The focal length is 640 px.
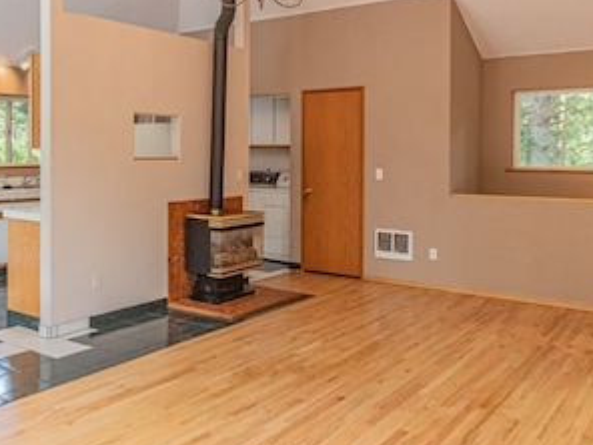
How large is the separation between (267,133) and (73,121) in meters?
3.74

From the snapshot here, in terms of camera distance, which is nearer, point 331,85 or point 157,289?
point 157,289

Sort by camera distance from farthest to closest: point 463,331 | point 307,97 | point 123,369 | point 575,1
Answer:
point 307,97 > point 575,1 > point 463,331 > point 123,369

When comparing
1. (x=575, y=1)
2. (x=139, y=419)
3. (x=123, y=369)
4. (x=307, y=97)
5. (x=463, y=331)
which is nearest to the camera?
(x=139, y=419)

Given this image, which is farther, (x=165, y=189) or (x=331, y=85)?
(x=331, y=85)

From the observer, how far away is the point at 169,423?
11.1 ft

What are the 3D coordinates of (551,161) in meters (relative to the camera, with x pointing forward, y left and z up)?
(7.43, -2.80, 0.70)

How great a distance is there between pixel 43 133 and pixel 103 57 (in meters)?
0.83

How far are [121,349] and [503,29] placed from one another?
5.15 meters

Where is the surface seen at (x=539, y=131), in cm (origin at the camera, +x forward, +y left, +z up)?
(748, -271, 105)

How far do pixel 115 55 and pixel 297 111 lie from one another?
2864mm

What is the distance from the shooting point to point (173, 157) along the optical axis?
5.77 m

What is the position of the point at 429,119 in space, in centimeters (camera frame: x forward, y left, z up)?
(665, -133, 107)

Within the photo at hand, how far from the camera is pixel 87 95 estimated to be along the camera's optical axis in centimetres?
480

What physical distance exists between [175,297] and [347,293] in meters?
1.72

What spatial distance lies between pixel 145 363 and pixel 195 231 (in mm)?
1796

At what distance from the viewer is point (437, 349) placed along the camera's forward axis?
4.82 m

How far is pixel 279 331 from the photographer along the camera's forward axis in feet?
16.8

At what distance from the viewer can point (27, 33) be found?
691 cm

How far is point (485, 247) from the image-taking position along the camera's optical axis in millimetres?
6538

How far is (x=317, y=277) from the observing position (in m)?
7.24

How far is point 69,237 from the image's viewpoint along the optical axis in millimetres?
4803

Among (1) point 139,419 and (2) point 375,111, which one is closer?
(1) point 139,419
